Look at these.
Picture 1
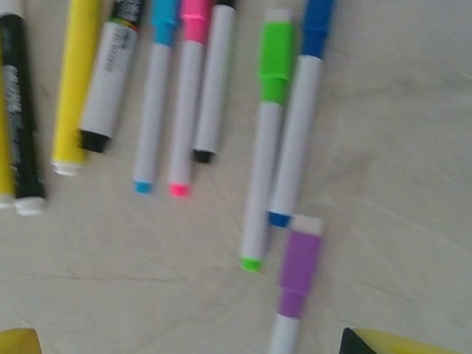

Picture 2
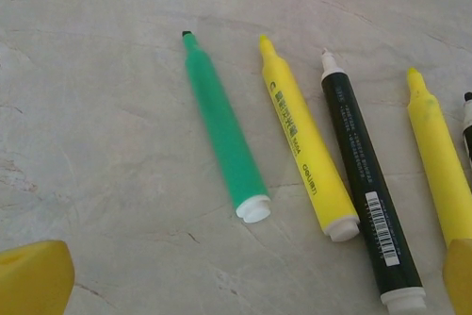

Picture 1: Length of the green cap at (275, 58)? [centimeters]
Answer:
4
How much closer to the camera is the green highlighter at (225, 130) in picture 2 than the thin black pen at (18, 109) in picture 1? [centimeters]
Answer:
6
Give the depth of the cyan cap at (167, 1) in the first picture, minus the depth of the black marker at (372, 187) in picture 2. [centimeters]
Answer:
6
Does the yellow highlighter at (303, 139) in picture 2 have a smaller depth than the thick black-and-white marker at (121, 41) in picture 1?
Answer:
Yes
